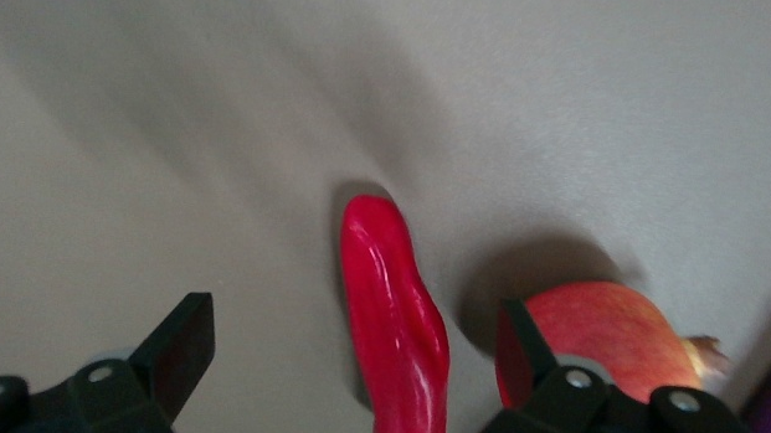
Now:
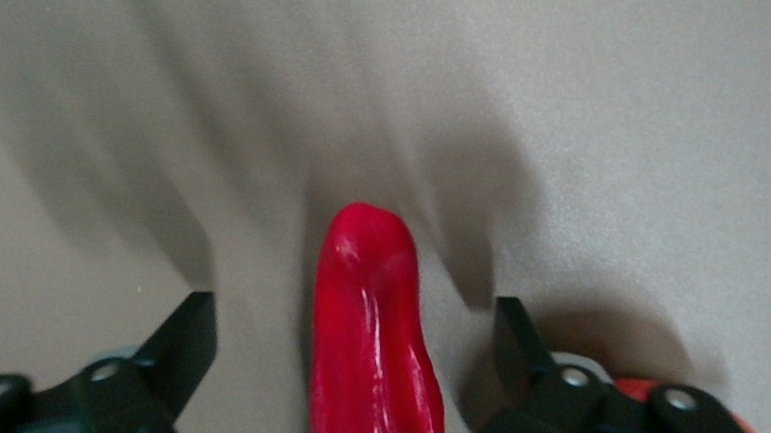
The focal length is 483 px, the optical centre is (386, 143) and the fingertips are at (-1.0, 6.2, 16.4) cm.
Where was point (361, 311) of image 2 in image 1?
[374, 266]
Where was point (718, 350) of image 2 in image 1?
[633, 254]
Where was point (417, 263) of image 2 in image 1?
[407, 229]
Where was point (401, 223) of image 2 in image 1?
[391, 204]
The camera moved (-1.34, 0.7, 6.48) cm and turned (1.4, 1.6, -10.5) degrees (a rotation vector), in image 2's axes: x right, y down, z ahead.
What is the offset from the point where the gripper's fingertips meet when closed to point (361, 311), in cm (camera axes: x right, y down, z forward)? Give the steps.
Match in image 1: (374, 266)
Lens distortion: small
Corrected for the turn = (374, 266) rotated by (-1.4, -1.6, 10.5) degrees = (337, 273)
Disparity in y = 273 - 311 = -38 px
Pixels from centre = 273 - 143 = 130 px
Depth = (focal length * move down - pixels from centre * move ahead) / disparity = (483 * 0.7 - 130 * 6.48) / (-38) = (338.1 - 842.4) / (-38) = -504.3 / (-38) = 13.3 cm
Right of the camera = (x - centre x) * depth / focal length = (361 - 386) * 13.3 / 483 = -0.7 cm
Down from the camera = (y - centre y) * depth / focal length = (311 - 143) * 13.3 / 483 = 4.6 cm
Offset = (right, down, depth) - fingertips = (-0.7, 4.6, 13.3) - (-1.0, 6.2, 16.4) = (0.3, -1.6, -3.1) cm
Would closing now pinch that exact spot? no
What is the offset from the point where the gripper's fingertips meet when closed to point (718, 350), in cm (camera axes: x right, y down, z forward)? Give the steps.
Match in image 1: (633, 254)
Lens distortion: small
Corrected for the turn = (633, 254) rotated by (-1.4, -1.6, 10.5) degrees = (593, 307)
Disparity in x = 593 - 718 = -125 px
Pixels from centre = 593 - 386 = 207 px
Depth = (focal length * move right - pixels from centre * move ahead) / disparity = (483 * (-1.34) - 207 * 6.48) / (-125) = (-647.22 - 1341.36) / (-125) = -1988.58 / (-125) = 15.9 cm
Right of the camera ≈ 11.1 cm
Down from the camera ≈ 6.9 cm
Offset = (right, down, depth) - fingertips = (11.1, 6.9, 15.9) - (-1.0, 6.2, 16.4) = (12.1, 0.7, -0.5) cm
Would closing now pinch that exact spot? no
